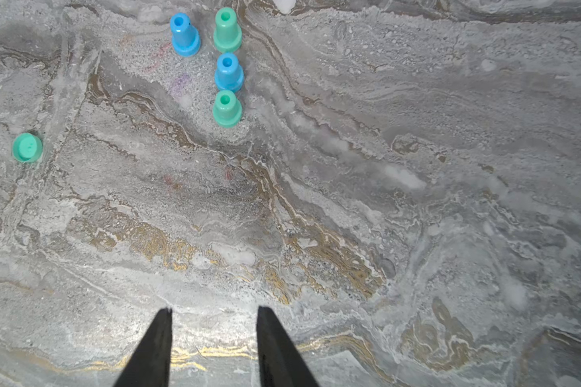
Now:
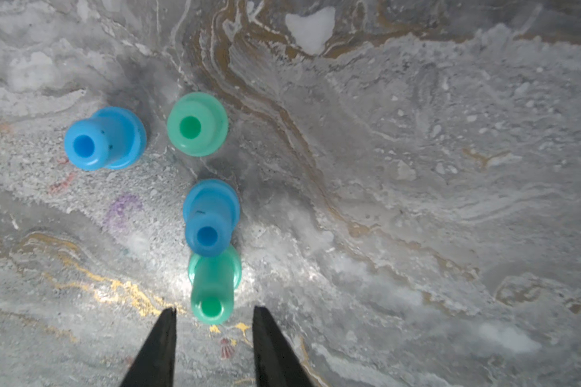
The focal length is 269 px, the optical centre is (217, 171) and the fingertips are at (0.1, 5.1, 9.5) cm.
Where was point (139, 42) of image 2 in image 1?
[203, 4]
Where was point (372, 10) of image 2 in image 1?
out of view
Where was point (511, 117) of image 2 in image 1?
[385, 47]
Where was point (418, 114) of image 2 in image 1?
[338, 43]
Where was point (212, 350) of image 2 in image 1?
[219, 173]
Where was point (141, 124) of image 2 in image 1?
[199, 37]
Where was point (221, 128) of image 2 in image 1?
[238, 37]
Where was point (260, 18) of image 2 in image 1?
out of view
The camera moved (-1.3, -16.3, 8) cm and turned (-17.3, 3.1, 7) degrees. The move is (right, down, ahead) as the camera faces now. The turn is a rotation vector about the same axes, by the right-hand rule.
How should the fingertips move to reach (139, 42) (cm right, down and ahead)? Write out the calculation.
Same point in image 1: (203, 4)
Lens distortion: small, but non-square pixels can throw off triangulation
Estimated depth ~ 12.2 cm
Right of the camera ~ -3.5 cm
Down from the camera ~ -5.5 cm
Offset = (right, down, depth) - fingertips = (-3.5, -5.5, 12.2) - (0.1, 5.1, 9.5) = (-3.6, -10.6, 2.7) cm
If I closed now, would that point be between the fingertips? no
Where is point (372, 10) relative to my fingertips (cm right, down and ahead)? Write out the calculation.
Same point in image 1: out of view, so can't triangulate
Estimated depth ~ 11.5 cm
Right of the camera ~ 6.7 cm
Down from the camera ~ -6.5 cm
Offset = (right, down, depth) - fingertips = (6.7, -6.5, 11.5) - (0.1, 5.1, 9.5) = (6.6, -11.6, 2.0) cm
If I closed now, would that point be between the fingertips? no
